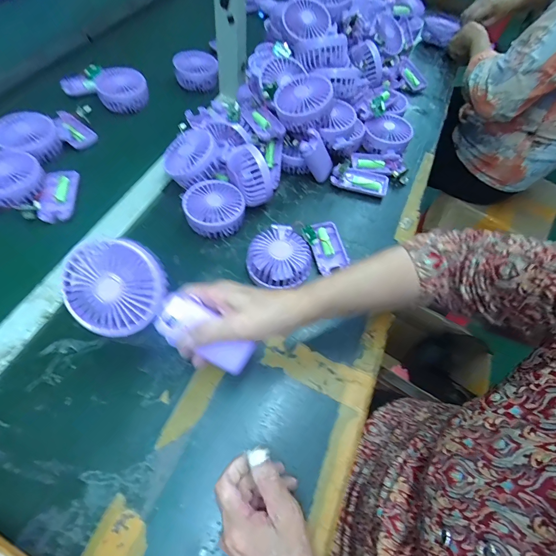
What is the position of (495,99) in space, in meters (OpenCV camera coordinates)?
(0.433, -0.355, 0.649)

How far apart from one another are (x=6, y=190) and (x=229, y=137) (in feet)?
1.088

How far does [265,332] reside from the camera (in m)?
0.294

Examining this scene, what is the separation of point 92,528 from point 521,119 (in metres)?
1.013

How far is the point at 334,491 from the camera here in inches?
13.22

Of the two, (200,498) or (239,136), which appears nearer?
(200,498)

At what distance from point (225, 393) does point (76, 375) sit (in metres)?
0.173

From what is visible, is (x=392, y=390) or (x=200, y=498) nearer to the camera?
(x=200, y=498)

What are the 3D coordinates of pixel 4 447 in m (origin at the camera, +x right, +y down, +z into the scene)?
(-0.282, 0.174, 0.336)

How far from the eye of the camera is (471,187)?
91.7cm

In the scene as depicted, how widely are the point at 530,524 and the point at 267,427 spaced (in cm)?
23.4

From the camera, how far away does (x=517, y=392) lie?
0.250 m

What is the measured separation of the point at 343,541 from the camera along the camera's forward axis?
0.409 m

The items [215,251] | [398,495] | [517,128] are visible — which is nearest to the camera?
[398,495]

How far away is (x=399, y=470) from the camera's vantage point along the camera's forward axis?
0.364m

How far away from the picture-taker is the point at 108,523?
0.310 meters

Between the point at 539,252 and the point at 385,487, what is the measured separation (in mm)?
284

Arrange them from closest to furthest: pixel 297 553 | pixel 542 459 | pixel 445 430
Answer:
pixel 542 459 < pixel 297 553 < pixel 445 430

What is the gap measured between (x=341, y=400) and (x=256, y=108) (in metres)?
0.488

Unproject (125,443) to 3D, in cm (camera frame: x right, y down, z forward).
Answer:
(-16.1, 17.5, 34.5)

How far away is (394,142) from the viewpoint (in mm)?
585

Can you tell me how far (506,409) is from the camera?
0.251 metres

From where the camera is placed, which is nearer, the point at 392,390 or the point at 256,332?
the point at 256,332
